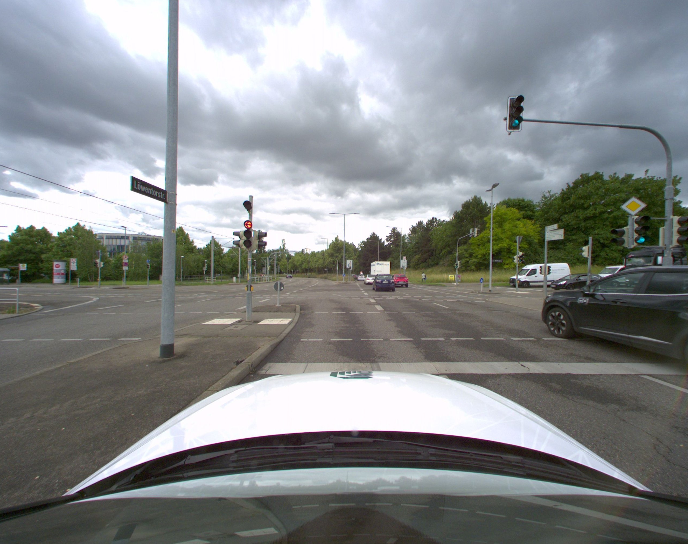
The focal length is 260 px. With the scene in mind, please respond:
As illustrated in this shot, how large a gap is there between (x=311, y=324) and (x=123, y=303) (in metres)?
13.1

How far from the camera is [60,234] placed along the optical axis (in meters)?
53.8

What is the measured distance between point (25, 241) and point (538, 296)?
84328 millimetres

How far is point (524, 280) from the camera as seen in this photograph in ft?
92.7

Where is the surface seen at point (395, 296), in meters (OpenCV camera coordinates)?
(3.43, 1.59, 17.44)

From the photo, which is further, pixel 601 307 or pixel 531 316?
pixel 531 316

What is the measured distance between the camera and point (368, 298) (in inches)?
611

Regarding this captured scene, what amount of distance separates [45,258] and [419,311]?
73.4m

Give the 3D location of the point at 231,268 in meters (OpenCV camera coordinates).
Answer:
(-33.54, -0.84, 78.26)

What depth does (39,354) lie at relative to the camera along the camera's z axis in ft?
17.0

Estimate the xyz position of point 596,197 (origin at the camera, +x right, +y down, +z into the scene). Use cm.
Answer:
(4003, -1166, 4080)

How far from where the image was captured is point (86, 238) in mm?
45767

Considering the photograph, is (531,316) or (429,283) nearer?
(531,316)

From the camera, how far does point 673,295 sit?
396cm

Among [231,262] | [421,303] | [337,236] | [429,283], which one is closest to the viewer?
[421,303]

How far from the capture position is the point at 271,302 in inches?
548

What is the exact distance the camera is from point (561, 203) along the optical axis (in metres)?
46.0

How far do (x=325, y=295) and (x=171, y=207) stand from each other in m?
14.8

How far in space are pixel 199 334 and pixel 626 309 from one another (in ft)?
28.8

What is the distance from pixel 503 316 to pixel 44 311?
1842cm

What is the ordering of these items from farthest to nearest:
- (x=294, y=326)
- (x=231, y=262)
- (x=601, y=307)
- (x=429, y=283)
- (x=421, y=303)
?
(x=231, y=262) → (x=429, y=283) → (x=421, y=303) → (x=294, y=326) → (x=601, y=307)

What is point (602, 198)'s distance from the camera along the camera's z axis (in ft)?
134

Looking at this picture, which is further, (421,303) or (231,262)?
(231,262)
